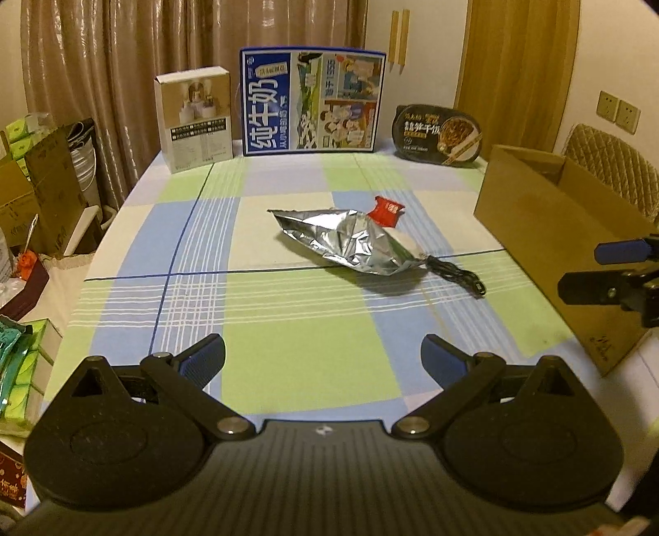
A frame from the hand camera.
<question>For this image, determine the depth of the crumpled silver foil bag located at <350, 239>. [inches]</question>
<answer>13.1 in</answer>
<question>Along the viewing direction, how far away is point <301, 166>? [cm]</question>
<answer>55.4 cm</answer>
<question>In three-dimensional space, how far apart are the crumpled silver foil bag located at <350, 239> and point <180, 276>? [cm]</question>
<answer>19.6 cm</answer>
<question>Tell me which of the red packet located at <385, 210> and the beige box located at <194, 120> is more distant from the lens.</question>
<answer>the beige box</answer>
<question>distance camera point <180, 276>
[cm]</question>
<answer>32.2 cm</answer>
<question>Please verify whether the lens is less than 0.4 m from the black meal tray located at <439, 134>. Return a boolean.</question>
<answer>false</answer>
